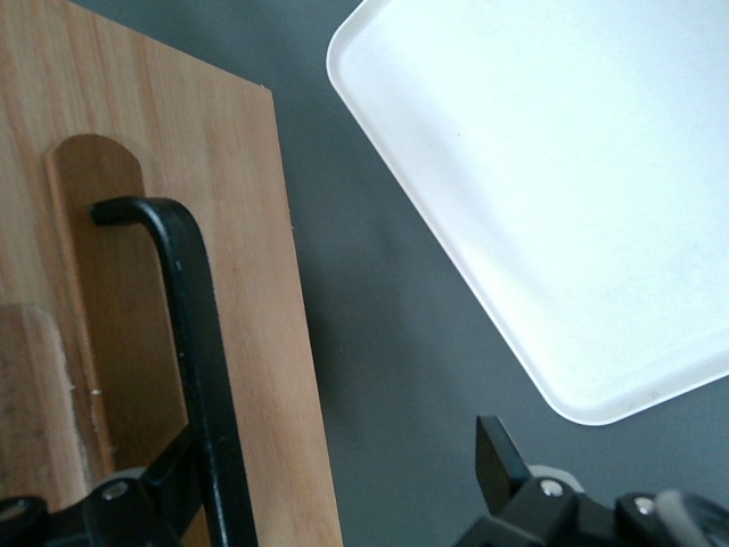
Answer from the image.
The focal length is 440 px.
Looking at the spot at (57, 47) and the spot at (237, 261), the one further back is the spot at (237, 261).
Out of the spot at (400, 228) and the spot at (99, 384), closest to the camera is the spot at (99, 384).
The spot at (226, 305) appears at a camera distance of 18.3 cm.
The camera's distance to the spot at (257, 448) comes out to 18.1 cm.
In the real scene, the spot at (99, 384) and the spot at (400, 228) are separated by 28.7 cm, point to point.
